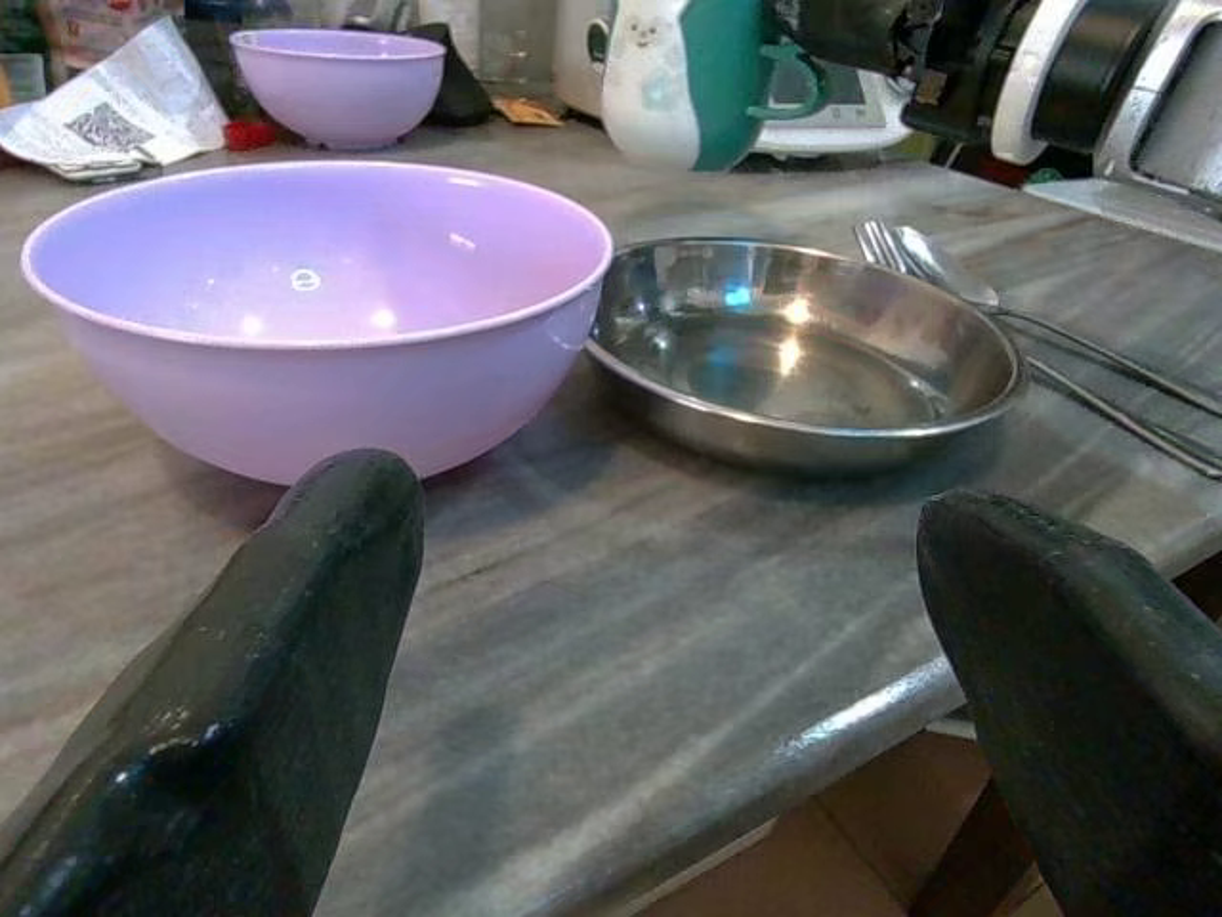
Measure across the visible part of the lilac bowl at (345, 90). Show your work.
Physical span ≈ 11.8 cm
Edges: (250, 84), (436, 96)
Apparent span = √((436 − 250)² + (96 − 84)²) = 186 px
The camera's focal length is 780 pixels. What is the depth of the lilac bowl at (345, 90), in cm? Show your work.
Depth = focal length × physical span ÷ apparent span = 780 × 11.8 ÷ 186 = 49.5 cm
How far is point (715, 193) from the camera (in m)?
0.517
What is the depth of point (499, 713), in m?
0.161
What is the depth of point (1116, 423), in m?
0.293
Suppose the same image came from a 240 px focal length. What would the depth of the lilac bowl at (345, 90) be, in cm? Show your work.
Depth = focal length × physical span ÷ apparent span = 240 × 11.8 ÷ 186 = 15.2 cm
